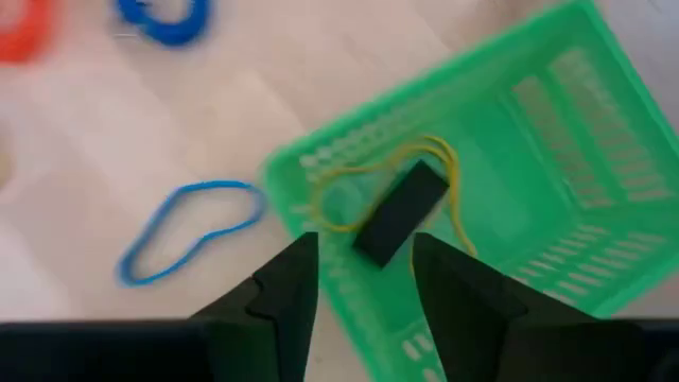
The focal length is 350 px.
Q1. What's the actual width across the dark clip? Answer in cm. Write numbers in words.
A1. Two centimetres

Q2. Estimate the real-world distance between the green basket seen at (552, 138) and the dark clip seen at (400, 211). Answer in cm. Write numbers in words.
A2. Nine centimetres

Q3. Give an estimate of the overall length of the dark clip. Answer in cm. Write numbers in words.
A3. Six centimetres

